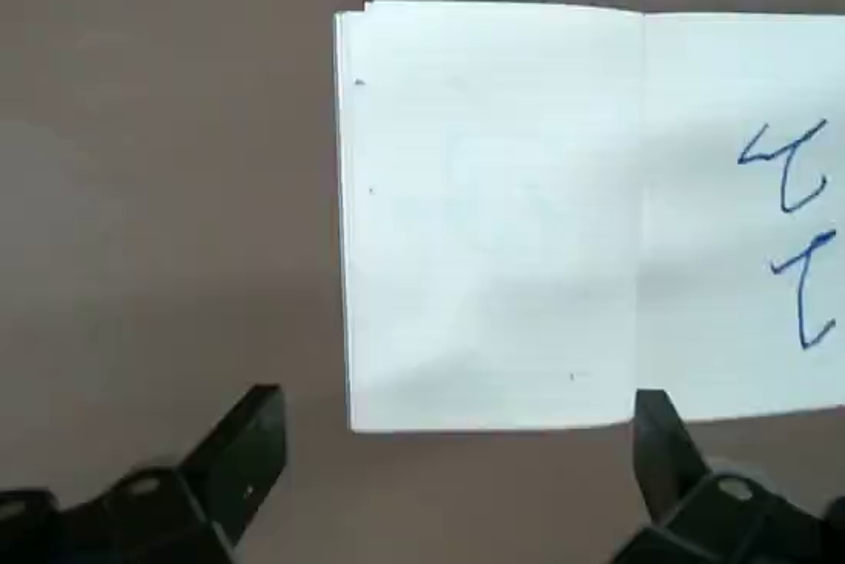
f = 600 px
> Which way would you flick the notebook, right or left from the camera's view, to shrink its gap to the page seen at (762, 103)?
right
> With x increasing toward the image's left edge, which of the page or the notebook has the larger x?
the notebook
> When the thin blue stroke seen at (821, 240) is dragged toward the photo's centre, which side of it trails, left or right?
right
